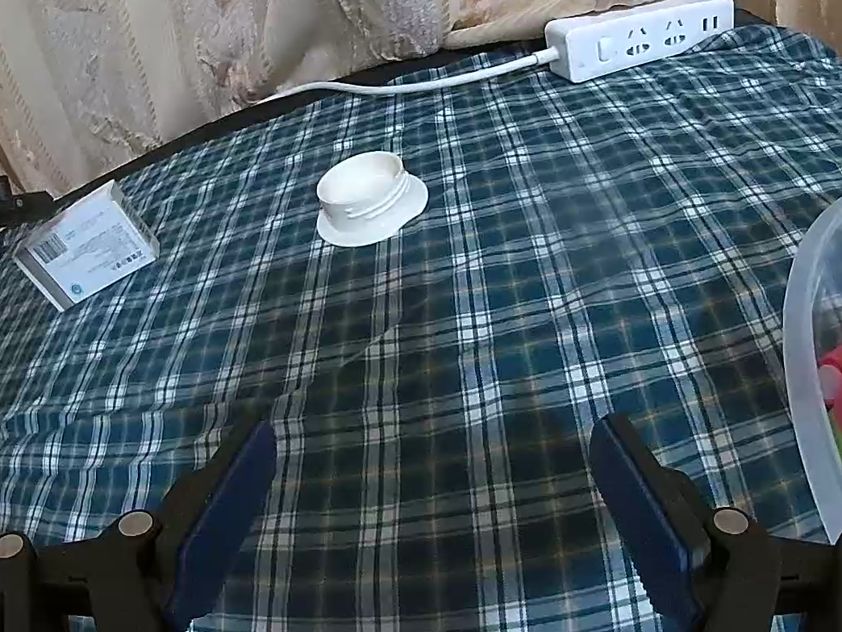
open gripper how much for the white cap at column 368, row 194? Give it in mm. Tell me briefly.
The white cap at column 368, row 194 is roughly 59 millimeters across.
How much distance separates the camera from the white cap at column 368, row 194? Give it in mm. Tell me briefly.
Looking through the camera, the white cap at column 368, row 194 is about 250 millimeters away.
